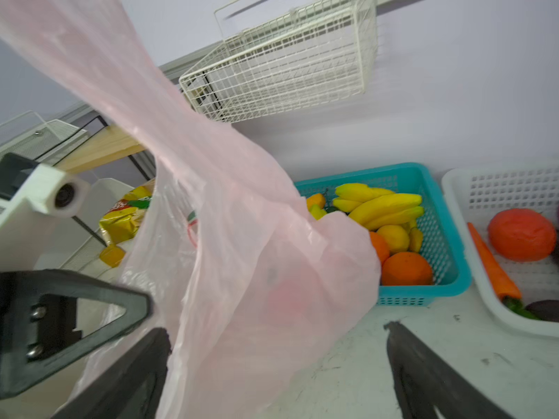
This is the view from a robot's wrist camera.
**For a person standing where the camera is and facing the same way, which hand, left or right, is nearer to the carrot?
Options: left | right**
right

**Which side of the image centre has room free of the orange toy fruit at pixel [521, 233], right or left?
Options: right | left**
left

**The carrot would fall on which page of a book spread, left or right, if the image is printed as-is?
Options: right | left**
right

